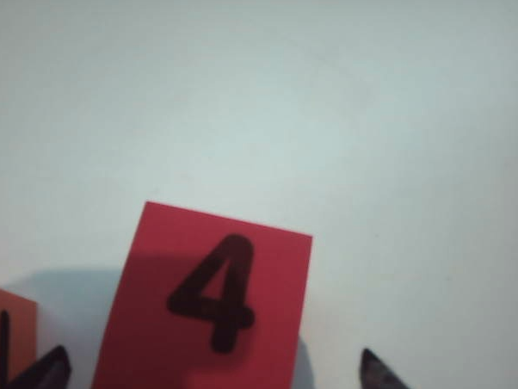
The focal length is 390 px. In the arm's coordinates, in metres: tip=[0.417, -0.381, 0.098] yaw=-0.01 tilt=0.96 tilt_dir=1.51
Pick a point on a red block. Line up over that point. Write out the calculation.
Red block: pixel (201, 337)
Spot straight below the gripper: (211, 363)
Gap right in the image ≈ -0.002 m
Gap up in the image ≈ 0.006 m
Image right, in the arm's axes = (cos(yaw), sin(yaw)) = (cos(-0.01), sin(-0.01)) = (1.000, -0.010)
Image up, in the arm's axes = (-sin(yaw), cos(yaw)) = (0.010, 1.000)
Move = gap right × image right + gap up × image up = -0.002 × (1.000, -0.010) + 0.006 × (0.010, 1.000) = (-0.002, 0.006) m
Goal = tip + move = (0.417, -0.381) + (-0.002, 0.006) = (0.415, -0.375) m
Distance to move = √((-0.002)² + 0.006²) = 0.006 m
Lined up before moving (within 0.02 m)? 0.006 < 0.02, so yes
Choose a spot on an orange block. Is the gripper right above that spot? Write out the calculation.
Orange block: pixel (0, 316)
Spot straight below the gripper: (211, 363)
Gap right in the image ≈ -0.063 m
Gap up in the image ≈ 0.013 m
Image right, in the arm's axes = (cos(yaw), sin(yaw)) = (cos(-0.01), sin(-0.01)) = (1.000, -0.010)
Image up, in the arm's axes = (-sin(yaw), cos(yaw)) = (0.010, 1.000)
Move = gap right × image right + gap up × image up = -0.063 × (1.000, -0.010) + 0.013 × (0.010, 1.000) = (-0.063, 0.014) m
Goal = tip + move = (0.417, -0.381) + (-0.063, 0.014) = (0.354, -0.367) m
Distance to move = √((-0.063)² + 0.014²) = 0.065 m
Lined up (within 0.02 m)? 0.065 ≥ 0.02, so no
